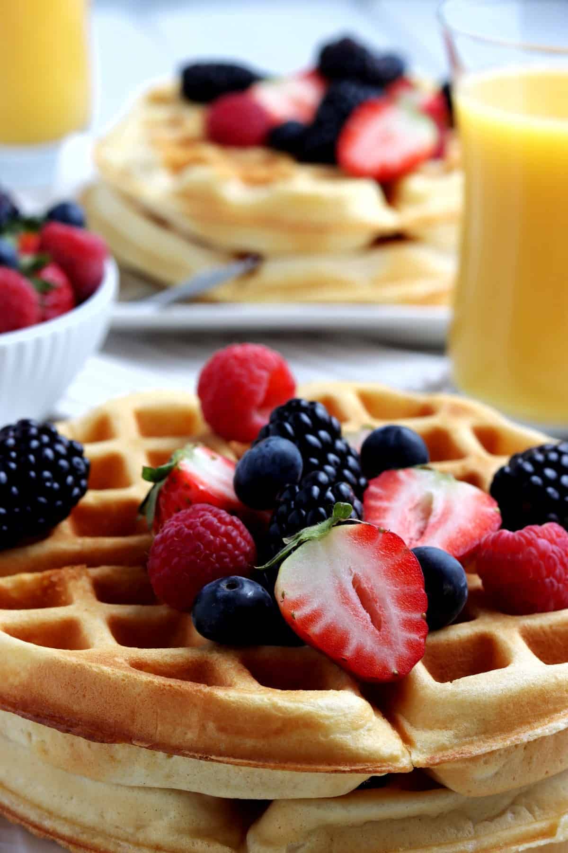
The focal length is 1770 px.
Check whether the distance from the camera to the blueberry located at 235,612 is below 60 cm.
yes
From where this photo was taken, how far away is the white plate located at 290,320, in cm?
51.6 cm from the camera.
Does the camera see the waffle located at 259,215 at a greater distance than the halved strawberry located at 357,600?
yes
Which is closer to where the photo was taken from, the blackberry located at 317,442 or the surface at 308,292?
Should be the blackberry located at 317,442.
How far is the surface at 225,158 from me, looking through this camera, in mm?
I'd estimate 567 mm.
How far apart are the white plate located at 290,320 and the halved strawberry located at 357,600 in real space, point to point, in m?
It's about 0.216 m.
